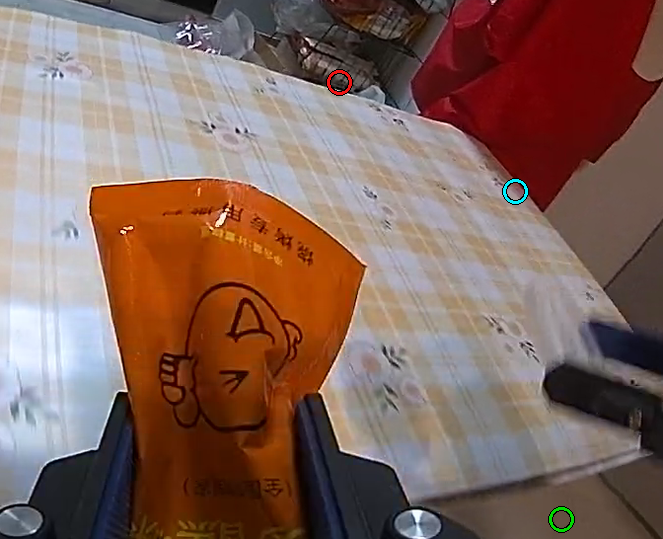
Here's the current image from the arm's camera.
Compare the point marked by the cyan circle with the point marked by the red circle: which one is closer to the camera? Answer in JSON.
{"estimate": "point marked by the cyan circle"}
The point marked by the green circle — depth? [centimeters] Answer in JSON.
{"estimate_cm": 117.7}
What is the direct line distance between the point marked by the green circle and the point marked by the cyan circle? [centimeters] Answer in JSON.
{"estimate_cm": 74.2}
